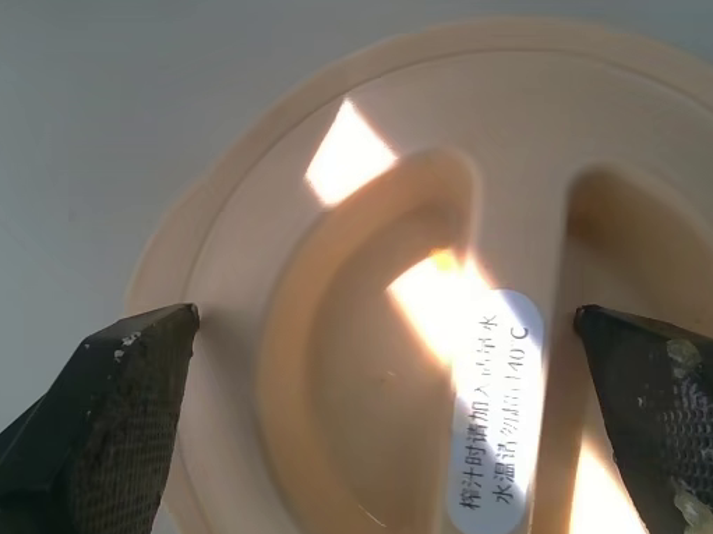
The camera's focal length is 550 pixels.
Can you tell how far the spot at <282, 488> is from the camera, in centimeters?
Around 9.3 cm
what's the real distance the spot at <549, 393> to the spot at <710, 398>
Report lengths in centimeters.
Around 3.6 cm
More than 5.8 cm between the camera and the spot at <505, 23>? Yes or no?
Yes
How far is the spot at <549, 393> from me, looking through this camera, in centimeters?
Around 10.2 cm
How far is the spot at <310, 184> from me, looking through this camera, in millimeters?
Around 103 mm
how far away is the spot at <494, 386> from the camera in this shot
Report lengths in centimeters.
Around 8.6 cm
